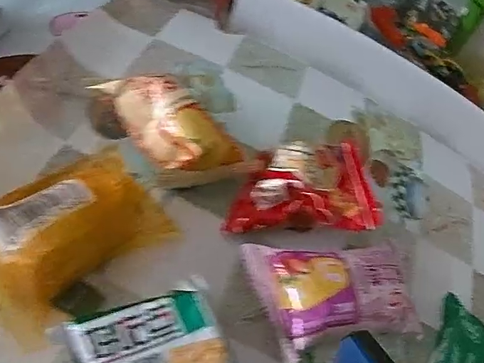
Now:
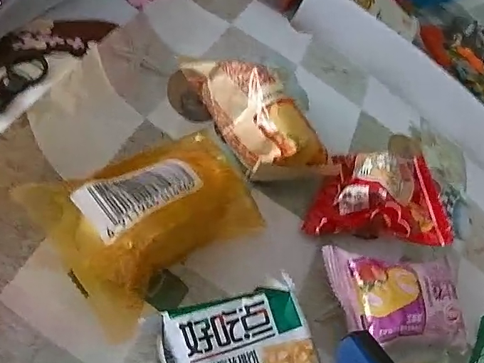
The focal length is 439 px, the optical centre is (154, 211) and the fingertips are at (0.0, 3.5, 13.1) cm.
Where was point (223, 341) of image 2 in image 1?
[128, 344]
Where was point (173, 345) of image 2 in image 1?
[79, 351]
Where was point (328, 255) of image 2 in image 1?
[247, 253]
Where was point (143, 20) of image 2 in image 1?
[59, 49]
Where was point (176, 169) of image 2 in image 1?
[70, 187]
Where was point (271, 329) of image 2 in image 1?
[177, 330]
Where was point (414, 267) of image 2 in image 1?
[346, 254]
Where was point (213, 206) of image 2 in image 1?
[116, 218]
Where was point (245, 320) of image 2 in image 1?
[149, 323]
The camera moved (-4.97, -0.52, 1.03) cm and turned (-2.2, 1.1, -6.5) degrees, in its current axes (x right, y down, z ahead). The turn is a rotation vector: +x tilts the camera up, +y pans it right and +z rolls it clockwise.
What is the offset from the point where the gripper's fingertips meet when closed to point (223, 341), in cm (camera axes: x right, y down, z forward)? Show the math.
Same point in image 1: (128, 344)
Lens distortion: small
Corrected for the turn = (128, 344) rotated by (2.2, -1.1, 6.5) degrees = (106, 322)
Parallax in x = 106 − 223 = -117 px
Pixels from centre = 106 − 154 = -48 px
Depth = (focal length × move right − pixels from centre × move ahead) / parallax = (439 × (-4.97) − (-48) × 1.03) / (-117) = (-2181.83 − (-49.44)) / (-117) = -2132.39 / (-117) = 18.2 cm
Right of the camera ≈ 3.0 cm
Down from the camera ≈ 5.6 cm
Offset = (right, down, depth) − fingertips = (3.0, 5.6, 18.2) − (0.0, 3.5, 13.1) = (3.0, 2.1, 5.1) cm
Between the fingers? no
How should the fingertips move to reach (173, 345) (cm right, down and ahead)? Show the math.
Same point in image 1: (79, 351)
Lens distortion: small
Corrected for the turn = (79, 351) rotated by (2.2, -1.1, 6.5) degrees = (57, 323)
Parallax in x = 57 − 173 = -116 px
Pixels from centre = 57 − 154 = -97 px
Depth = (focal length × move right − pixels from centre × move ahead) / parallax = (439 × (-4.97) − (-97) × 1.03) / (-116) = (-2181.83 − (-99.91)) / (-116) = -2081.92 / (-116) = 17.9 cm
Right of the camera = (x − centre x) × depth / focal length = (173 − 154) × 17.9 / 439 = 0.8 cm
Down from the camera = (y − centre y) × depth / focal length = (345 − 211) × 17.9 / 439 = 5.5 cm
Offset = (right, down, depth) − fingertips = (0.8, 5.5, 17.9) − (0.0, 3.5, 13.1) = (0.8, 2.0, 4.8) cm
Between the fingers? no
